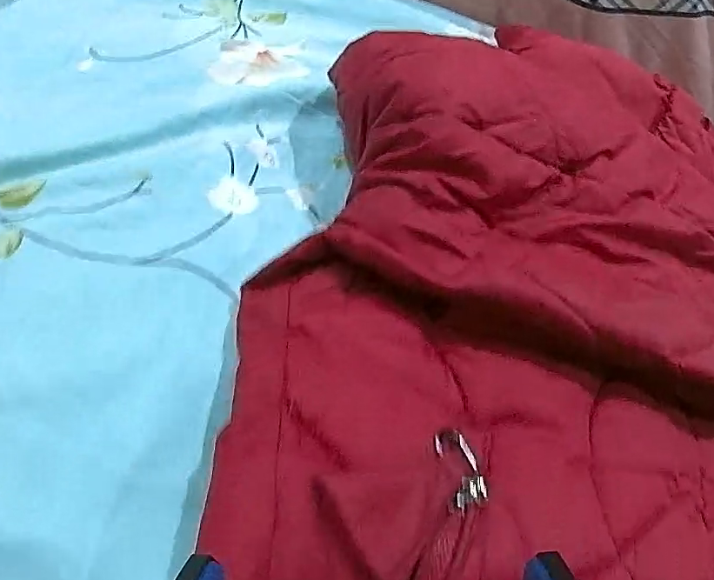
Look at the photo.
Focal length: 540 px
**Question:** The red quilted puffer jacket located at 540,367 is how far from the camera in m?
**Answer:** 0.226 m

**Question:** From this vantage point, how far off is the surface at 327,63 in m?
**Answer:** 0.375 m

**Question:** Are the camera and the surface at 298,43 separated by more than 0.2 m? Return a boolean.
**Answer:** true

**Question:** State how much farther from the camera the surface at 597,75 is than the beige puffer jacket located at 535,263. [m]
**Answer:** not in frame

